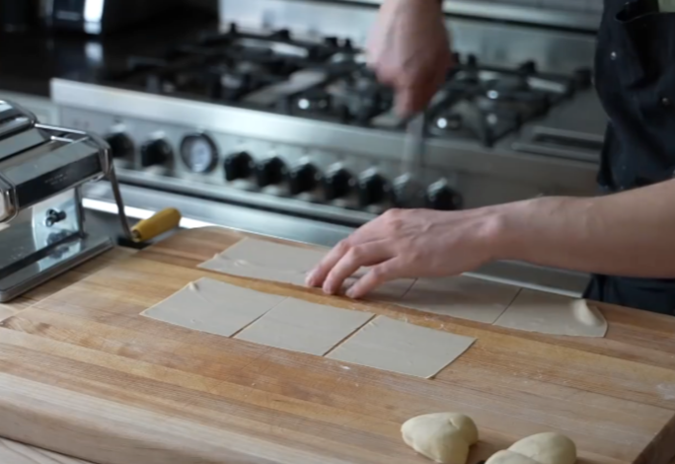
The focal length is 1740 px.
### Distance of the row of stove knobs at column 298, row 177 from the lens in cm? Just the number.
240

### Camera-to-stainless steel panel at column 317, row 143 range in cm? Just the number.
239

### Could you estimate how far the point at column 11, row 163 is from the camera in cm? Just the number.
187

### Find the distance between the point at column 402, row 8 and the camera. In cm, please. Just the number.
207

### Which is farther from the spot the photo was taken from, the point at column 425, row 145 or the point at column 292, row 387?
point at column 425, row 145

